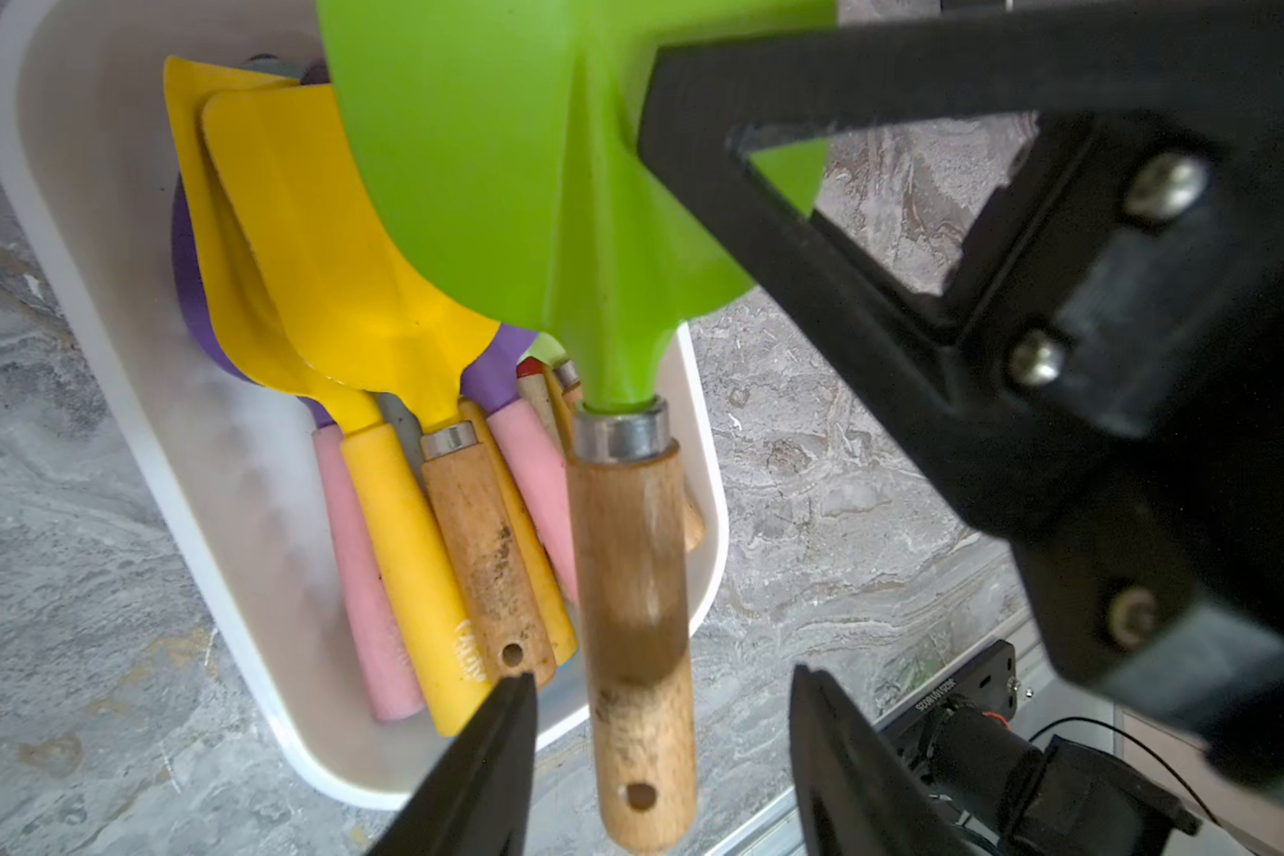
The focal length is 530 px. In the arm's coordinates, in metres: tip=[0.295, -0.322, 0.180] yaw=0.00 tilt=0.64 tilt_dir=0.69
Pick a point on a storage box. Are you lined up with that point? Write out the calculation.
Storage box: at (79, 5)
Spot straight below the gripper: (652, 681)
Offset right in the image ≈ -0.096 m
Offset up in the image ≈ 0.131 m
Image right, in the arm's axes = (cos(yaw), sin(yaw)) = (cos(0.00), sin(0.00)) = (1.000, 0.000)
Image up, in the arm's axes = (-sin(yaw), cos(yaw)) = (0.000, 1.000)
Move = offset right × image right + offset up × image up = -0.096 × (1.000, 0.000) + 0.131 × (0.000, 1.000) = (-0.096, 0.131) m
Target = tip + move = (0.295, -0.322) + (-0.096, 0.131) = (0.199, -0.191) m
Length of the move = √((-0.096)² + 0.131²) = 0.162 m
Lined up (within 0.02 m)? 0.162 ≥ 0.02, so no
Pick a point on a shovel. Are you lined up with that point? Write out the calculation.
Shovel: at (543, 136)
Spot straight below the gripper: (652, 681)
Offset right in the image ≈ -0.021 m
Offset up in the image ≈ 0.086 m
Image right, in the arm's axes = (cos(yaw), sin(yaw)) = (cos(0.00), sin(0.00)) = (1.000, 0.000)
Image up, in the arm's axes = (-sin(yaw), cos(yaw)) = (0.000, 1.000)
Move = offset right × image right + offset up × image up = -0.021 × (1.000, 0.000) + 0.086 × (0.000, 1.000) = (-0.021, 0.086) m
Target = tip + move = (0.295, -0.322) + (-0.021, 0.086) = (0.274, -0.236) m
Length of the move = √((-0.021)² + 0.086²) = 0.089 m
Lined up (within 0.02 m)? 0.089 ≥ 0.02, so no
